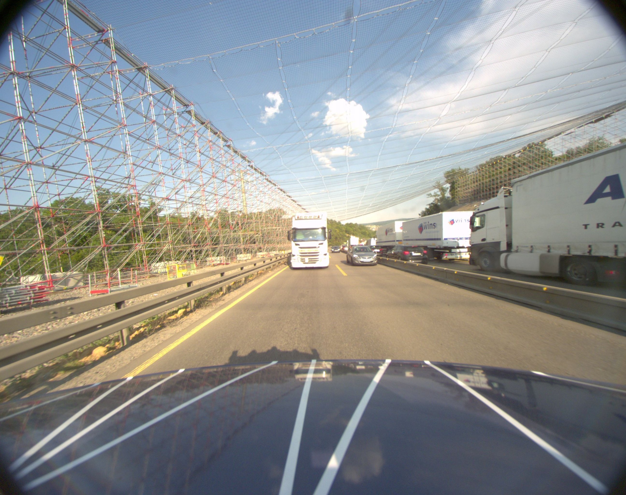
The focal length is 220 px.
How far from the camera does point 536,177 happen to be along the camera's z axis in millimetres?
8214

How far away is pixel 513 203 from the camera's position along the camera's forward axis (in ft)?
30.1

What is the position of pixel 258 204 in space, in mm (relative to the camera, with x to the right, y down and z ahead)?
(-11720, -9463, 45814)

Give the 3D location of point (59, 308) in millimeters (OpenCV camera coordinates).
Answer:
(-8876, 2028, 7645)

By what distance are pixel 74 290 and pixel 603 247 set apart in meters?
22.6

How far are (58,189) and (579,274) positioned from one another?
95.4ft

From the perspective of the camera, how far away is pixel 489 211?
34.7ft

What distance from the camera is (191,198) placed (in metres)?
25.7

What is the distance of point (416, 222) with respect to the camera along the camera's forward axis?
19326 millimetres

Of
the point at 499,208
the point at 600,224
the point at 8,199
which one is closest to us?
the point at 600,224

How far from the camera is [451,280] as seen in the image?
8069 millimetres

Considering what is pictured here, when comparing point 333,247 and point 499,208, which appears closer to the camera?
point 499,208

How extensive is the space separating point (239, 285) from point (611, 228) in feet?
40.9

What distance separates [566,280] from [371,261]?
32.3 feet

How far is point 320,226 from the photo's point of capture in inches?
590

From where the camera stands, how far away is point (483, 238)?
11.0 m

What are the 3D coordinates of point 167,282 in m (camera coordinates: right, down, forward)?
(-8.60, 1.88, 12.91)

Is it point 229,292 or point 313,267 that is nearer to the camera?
point 229,292

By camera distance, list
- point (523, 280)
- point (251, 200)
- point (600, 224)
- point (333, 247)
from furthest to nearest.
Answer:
point (333, 247) → point (251, 200) → point (523, 280) → point (600, 224)

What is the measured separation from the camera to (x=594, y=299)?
5859 millimetres

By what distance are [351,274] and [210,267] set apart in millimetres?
15765

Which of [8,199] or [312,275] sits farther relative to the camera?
[8,199]

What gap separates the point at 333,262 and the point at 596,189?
16.0 m
